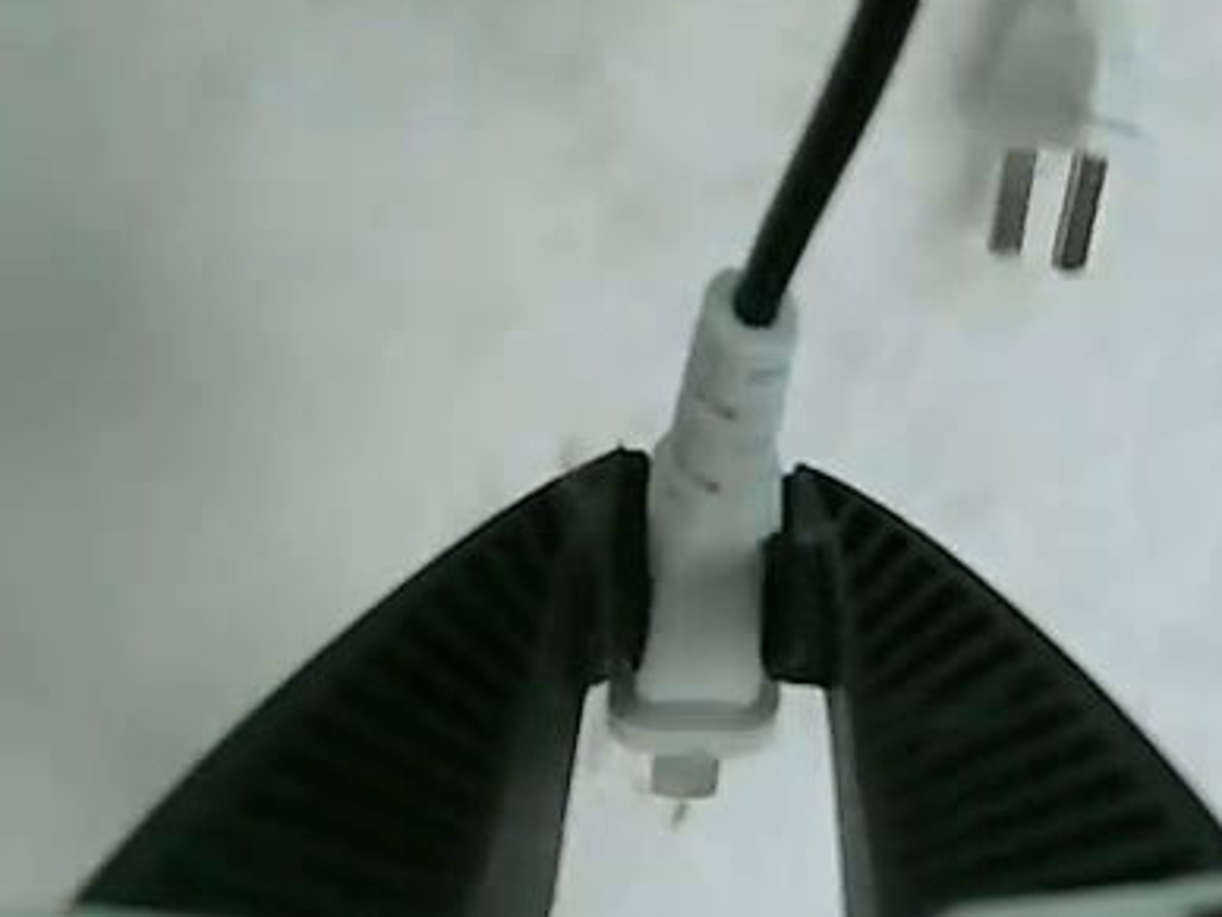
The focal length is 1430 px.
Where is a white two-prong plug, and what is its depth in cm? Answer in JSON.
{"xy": [1059, 70], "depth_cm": 20.7}
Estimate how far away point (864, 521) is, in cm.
12.6
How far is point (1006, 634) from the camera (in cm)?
10.9
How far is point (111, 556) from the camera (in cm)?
21.4
